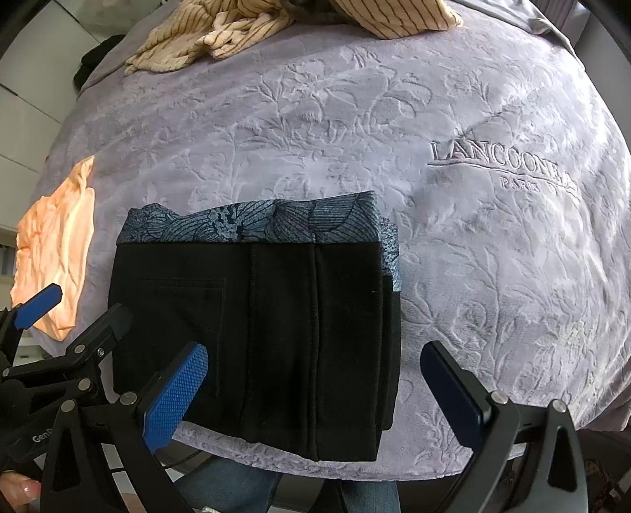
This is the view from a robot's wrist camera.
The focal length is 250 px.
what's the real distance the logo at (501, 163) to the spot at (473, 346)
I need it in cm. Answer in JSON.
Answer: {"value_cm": 20.4}
